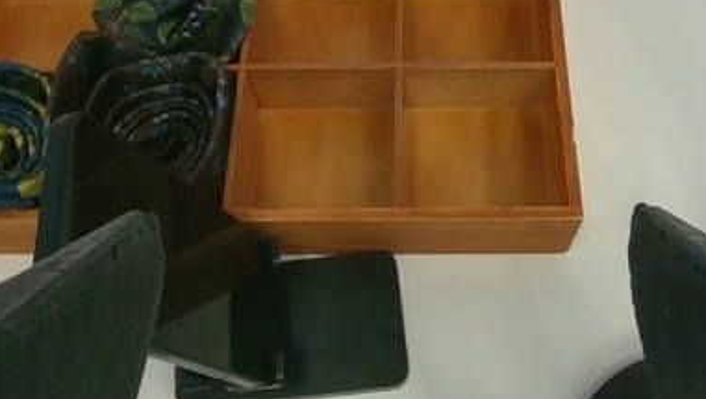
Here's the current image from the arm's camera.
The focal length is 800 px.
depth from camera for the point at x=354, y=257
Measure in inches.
The point at x=354, y=257 sits about 16.7 inches away.
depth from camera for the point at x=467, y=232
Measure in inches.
The point at x=467, y=232 sits about 15.8 inches away.
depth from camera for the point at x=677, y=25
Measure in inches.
The point at x=677, y=25 sits about 18.6 inches away.
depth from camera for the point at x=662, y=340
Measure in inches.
The point at x=662, y=340 sits about 5.0 inches away.
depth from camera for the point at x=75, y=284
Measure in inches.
The point at x=75, y=284 sits about 4.4 inches away.
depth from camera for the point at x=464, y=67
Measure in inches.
The point at x=464, y=67 sits about 16.5 inches away.
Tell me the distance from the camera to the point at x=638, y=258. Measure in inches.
That's 5.5 inches.
